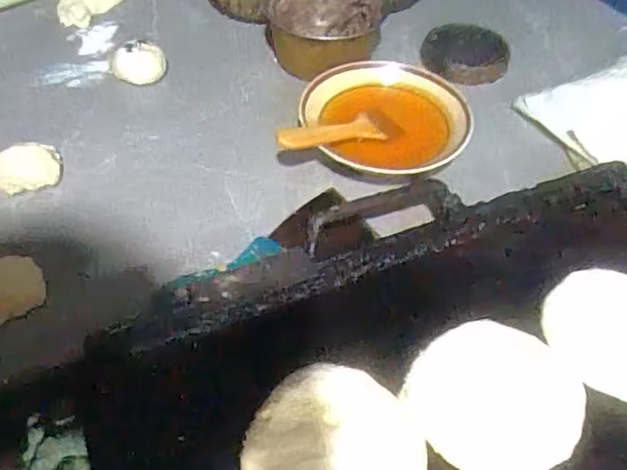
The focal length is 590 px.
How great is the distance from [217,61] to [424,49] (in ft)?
0.88

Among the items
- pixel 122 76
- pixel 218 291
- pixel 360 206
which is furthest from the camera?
pixel 122 76

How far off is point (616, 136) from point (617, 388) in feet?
1.16

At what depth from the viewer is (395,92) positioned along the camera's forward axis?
60.9 cm

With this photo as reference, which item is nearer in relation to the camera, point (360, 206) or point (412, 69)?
point (360, 206)

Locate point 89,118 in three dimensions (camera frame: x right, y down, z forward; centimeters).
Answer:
(-24.5, -12.7, 62.8)

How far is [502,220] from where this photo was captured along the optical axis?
0.52 meters

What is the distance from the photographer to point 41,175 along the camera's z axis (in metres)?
0.54

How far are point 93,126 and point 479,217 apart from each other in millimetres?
407

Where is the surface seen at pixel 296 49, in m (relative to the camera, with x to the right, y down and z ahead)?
(-0.020, -0.219, 0.683)

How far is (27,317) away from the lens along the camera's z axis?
1.540 ft

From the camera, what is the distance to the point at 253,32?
2.432ft

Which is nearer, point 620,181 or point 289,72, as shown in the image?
point 620,181

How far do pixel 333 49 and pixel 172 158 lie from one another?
0.23 m

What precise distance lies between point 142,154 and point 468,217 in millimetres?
324

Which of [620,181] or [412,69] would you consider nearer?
[620,181]

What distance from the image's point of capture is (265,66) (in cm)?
69.8

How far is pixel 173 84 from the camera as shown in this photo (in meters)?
0.67

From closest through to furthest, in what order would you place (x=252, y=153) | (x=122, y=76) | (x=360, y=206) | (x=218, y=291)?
(x=218, y=291) → (x=360, y=206) → (x=252, y=153) → (x=122, y=76)

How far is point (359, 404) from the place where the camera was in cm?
40.5

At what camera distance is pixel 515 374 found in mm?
457

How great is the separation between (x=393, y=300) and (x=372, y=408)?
0.11 m

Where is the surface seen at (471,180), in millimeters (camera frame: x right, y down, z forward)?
(186, -65, 704)
